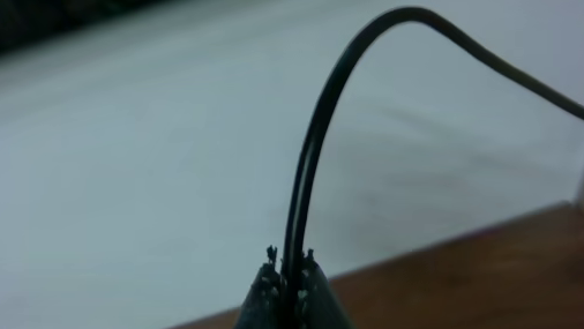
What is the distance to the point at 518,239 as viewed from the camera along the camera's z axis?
0.498m

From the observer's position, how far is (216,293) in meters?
0.487

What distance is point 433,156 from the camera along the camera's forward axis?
42.4 centimetres

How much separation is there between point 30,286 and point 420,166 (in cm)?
45.8

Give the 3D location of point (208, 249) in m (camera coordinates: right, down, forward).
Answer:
(-0.098, 0.100, 0.434)

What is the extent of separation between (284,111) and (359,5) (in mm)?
109

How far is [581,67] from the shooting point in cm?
38.9

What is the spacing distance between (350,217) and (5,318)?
0.426 m

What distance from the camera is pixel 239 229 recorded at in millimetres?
425

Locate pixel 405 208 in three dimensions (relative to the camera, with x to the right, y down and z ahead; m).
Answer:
(0.140, 0.054, 0.467)

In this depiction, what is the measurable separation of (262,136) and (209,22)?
0.378 feet

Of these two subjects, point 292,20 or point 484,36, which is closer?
point 292,20

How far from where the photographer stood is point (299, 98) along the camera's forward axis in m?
0.341

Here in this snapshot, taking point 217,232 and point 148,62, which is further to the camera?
point 217,232

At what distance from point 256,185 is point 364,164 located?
0.118 meters

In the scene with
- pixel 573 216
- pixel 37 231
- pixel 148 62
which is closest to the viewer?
pixel 148 62

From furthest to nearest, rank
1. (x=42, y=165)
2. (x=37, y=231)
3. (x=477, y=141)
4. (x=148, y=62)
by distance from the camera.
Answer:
(x=477, y=141), (x=37, y=231), (x=42, y=165), (x=148, y=62)

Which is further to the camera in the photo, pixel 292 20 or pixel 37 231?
pixel 37 231

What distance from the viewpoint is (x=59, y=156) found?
320 millimetres

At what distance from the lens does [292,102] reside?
0.342m

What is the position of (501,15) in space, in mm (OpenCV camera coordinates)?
(185, -132, 334)

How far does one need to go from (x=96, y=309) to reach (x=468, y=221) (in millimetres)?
495

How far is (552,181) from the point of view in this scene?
49.8 centimetres
